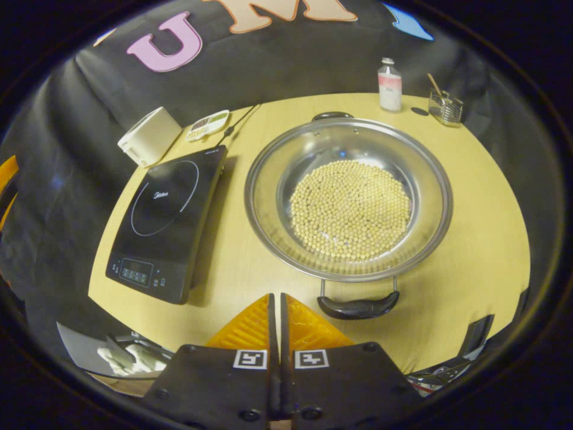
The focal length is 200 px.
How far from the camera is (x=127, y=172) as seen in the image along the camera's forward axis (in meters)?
0.606

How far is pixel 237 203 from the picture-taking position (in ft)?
1.144

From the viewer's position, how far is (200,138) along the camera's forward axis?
0.537m

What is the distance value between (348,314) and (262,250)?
0.163m

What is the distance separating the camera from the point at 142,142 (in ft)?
1.478

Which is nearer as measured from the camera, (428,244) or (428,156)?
(428,244)

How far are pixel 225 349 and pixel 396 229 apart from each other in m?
0.263

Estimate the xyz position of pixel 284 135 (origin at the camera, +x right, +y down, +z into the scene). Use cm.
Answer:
(-0.2, -14.9, 29.5)

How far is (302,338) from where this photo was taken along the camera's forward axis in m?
0.083

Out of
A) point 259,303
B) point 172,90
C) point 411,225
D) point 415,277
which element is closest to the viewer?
point 259,303

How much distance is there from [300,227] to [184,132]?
0.666 m

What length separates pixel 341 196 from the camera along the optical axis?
29.8 cm

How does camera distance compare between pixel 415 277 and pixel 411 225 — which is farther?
pixel 411 225

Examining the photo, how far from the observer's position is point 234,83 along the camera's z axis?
1.568ft

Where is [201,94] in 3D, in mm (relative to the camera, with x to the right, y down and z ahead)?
(-290, -487, 500)

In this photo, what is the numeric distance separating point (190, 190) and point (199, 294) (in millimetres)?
213

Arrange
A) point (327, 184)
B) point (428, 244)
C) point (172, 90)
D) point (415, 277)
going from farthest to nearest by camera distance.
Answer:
1. point (172, 90)
2. point (327, 184)
3. point (415, 277)
4. point (428, 244)

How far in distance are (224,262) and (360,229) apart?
0.723 ft

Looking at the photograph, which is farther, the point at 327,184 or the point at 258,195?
the point at 327,184

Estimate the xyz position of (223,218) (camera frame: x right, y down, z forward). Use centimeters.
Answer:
(-11.6, 0.7, 33.9)

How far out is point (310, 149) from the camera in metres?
0.318

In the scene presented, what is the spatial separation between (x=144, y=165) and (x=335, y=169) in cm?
63.0

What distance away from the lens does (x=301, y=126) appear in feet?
0.970
